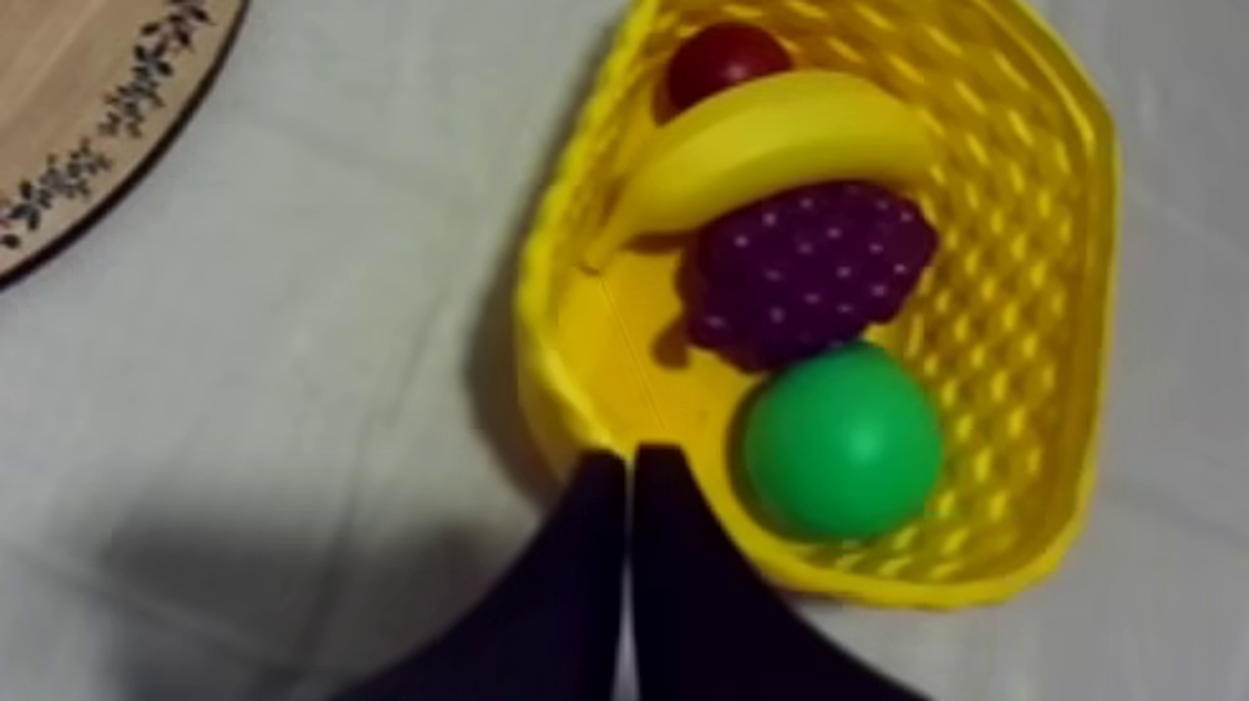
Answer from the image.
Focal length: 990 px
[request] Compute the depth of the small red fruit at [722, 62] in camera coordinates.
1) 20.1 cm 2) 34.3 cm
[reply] 2) 34.3 cm
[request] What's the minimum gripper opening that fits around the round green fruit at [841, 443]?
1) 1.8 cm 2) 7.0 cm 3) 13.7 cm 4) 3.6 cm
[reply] 2) 7.0 cm
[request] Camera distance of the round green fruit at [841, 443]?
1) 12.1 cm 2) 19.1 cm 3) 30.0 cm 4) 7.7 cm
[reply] 3) 30.0 cm
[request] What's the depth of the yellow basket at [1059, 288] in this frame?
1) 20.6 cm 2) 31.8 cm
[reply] 2) 31.8 cm
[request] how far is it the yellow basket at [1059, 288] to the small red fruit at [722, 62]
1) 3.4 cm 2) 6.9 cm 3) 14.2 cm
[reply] 3) 14.2 cm
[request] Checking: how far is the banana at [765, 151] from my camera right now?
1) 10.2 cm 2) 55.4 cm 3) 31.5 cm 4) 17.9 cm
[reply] 3) 31.5 cm
